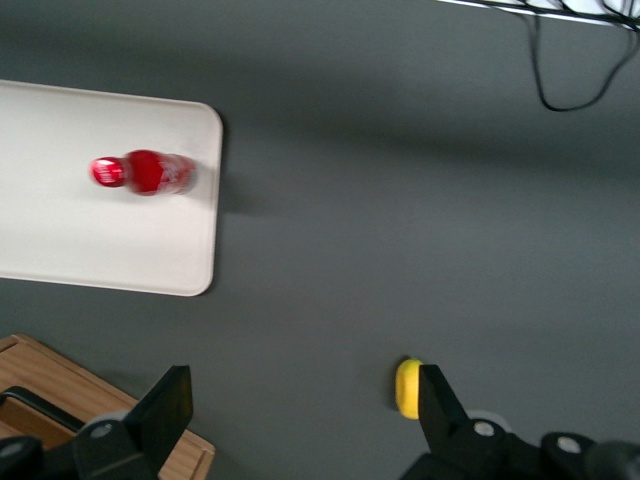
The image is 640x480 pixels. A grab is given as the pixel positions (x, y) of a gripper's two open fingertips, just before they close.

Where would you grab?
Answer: [[133, 148], [133, 198]]

